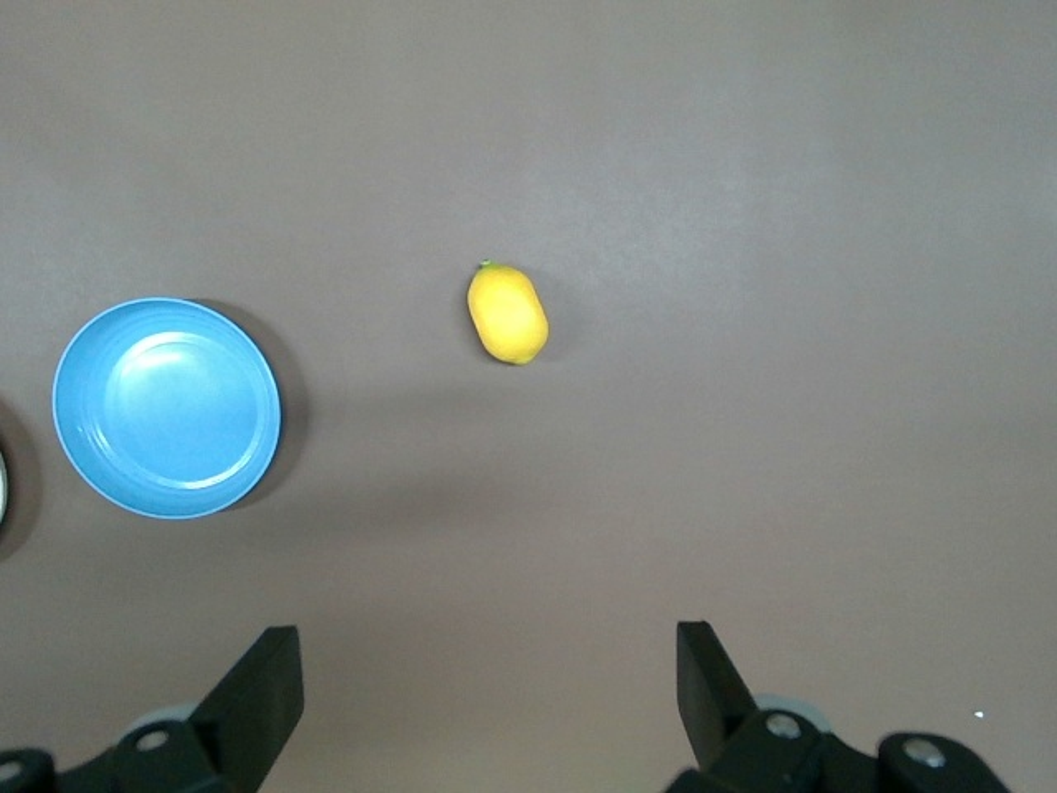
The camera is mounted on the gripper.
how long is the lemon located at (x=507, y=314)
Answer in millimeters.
close to 98 mm
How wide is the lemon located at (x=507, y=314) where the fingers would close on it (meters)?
About 0.057 m across.
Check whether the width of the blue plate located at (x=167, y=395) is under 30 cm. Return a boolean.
True
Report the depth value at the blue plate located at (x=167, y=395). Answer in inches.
Estimated at 22.7 in.
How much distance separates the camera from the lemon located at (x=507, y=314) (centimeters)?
Looks like 53.3 cm.
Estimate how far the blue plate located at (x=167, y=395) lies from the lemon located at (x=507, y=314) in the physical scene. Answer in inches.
Estimated: 12.6 in.
